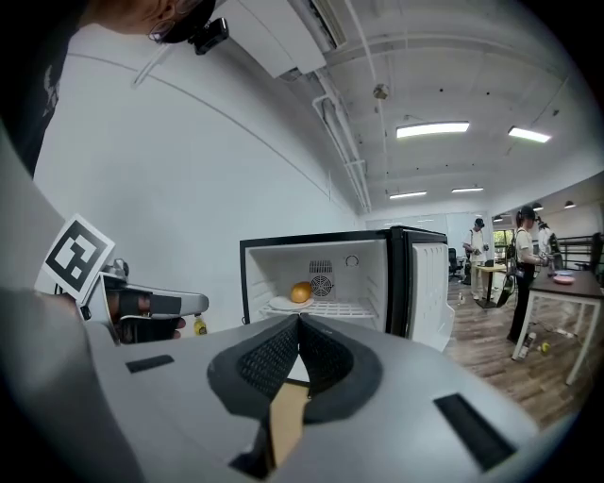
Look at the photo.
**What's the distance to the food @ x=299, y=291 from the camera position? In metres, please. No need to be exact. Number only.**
0.45

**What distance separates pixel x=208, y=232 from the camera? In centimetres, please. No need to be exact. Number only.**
62

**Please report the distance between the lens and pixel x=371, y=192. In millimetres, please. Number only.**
4212

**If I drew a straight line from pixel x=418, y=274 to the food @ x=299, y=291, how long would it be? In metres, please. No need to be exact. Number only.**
0.34

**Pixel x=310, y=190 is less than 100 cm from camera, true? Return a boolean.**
False

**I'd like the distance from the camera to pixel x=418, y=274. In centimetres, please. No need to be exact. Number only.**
25

